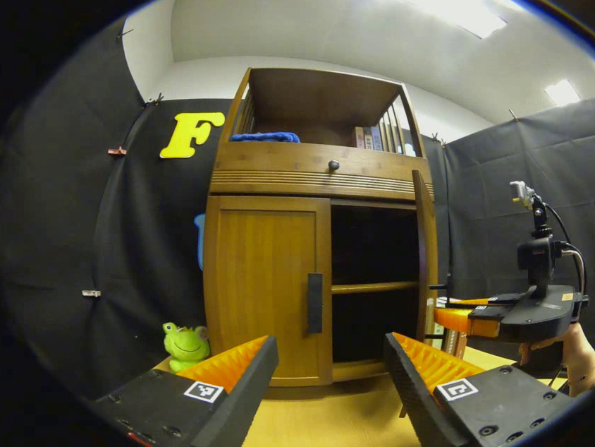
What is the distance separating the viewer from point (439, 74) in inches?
53.91

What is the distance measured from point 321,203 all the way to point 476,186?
3.489 feet

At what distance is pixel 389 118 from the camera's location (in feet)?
2.592

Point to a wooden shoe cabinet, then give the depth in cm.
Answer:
[272,284], 46.9 cm

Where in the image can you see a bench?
(329, 433)

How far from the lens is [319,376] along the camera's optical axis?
0.438m

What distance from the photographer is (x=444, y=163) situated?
1.175 meters

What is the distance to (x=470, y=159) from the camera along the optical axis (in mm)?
1011

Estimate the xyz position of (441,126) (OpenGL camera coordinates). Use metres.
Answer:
(1.241, 1.005, -1.534)

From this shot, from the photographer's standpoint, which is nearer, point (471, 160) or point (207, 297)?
point (207, 297)

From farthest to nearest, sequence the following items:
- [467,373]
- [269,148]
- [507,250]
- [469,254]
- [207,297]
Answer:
[469,254], [507,250], [269,148], [207,297], [467,373]

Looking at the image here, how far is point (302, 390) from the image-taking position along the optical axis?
1.515ft

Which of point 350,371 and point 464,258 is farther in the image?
point 464,258

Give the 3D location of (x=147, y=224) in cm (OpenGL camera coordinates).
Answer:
(-67.6, 0.0, -85.3)

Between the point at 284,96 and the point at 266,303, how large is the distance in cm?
84.9

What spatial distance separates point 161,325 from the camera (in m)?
0.794

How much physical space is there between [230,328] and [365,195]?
46.8cm

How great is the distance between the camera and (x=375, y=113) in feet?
2.741

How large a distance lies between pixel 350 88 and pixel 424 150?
1.390 ft
